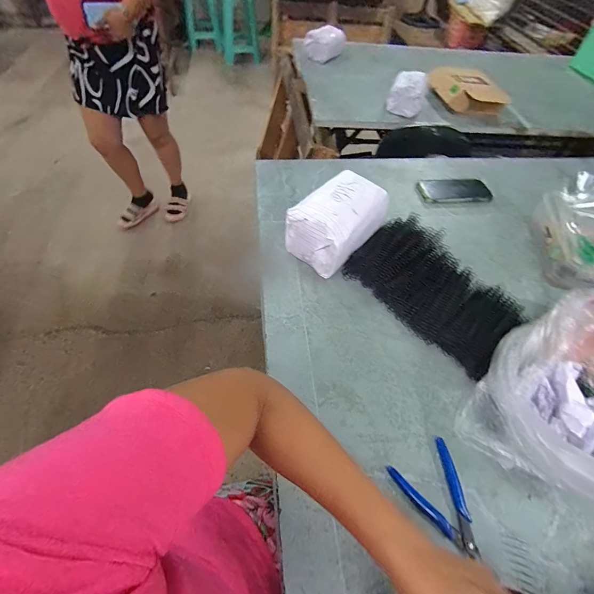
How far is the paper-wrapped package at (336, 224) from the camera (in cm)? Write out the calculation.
Edge pixels: (370, 181), (294, 257)
Real span across the view ~ 19.9 cm
Span in pixels = sqrt((370 - 294)**2 + (257 - 181)**2) = 107 px
Focal length ~ 310 px
Distance = focal length * real span / span in pixels = 310 * 19.9 / 107 = 57.7 cm
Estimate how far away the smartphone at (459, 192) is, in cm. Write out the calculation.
Edge pixels: (418, 192), (490, 190)
Real span across the view ~ 17.0 cm
Span in pixels = sqrt((490 - 418)**2 + (192 - 190)**2) = 72 px
Distance = focal length * real span / span in pixels = 310 * 17.0 / 72 = 73.2 cm
